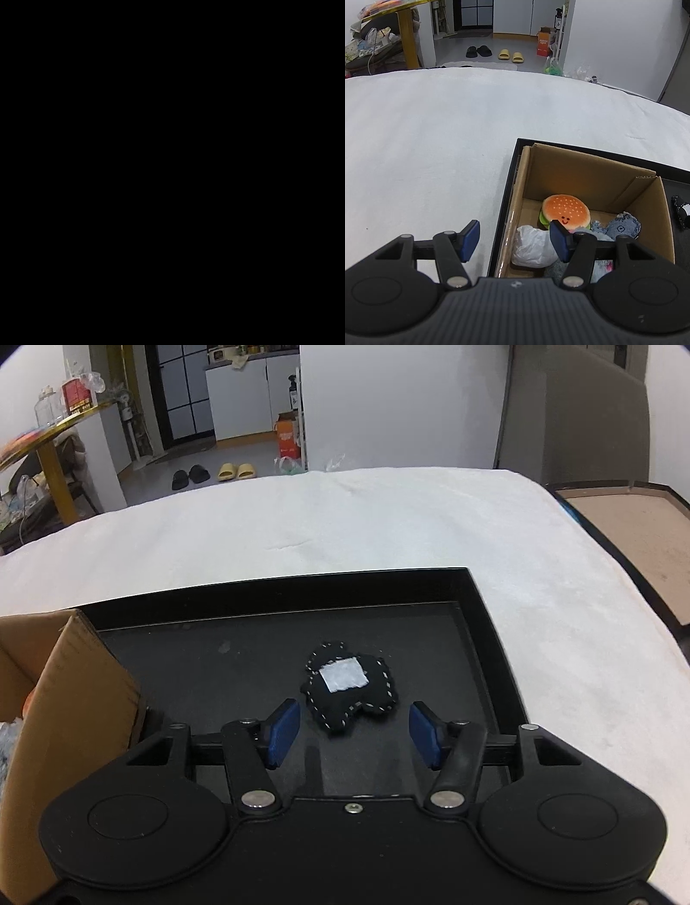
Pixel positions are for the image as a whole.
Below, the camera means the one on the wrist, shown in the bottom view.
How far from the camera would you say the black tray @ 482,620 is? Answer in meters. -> 0.207
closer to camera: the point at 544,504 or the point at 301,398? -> point at 544,504
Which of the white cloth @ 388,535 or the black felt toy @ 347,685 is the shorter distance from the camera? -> black felt toy
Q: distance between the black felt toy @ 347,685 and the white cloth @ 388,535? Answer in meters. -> 0.216
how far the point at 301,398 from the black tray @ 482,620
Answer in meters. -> 1.342
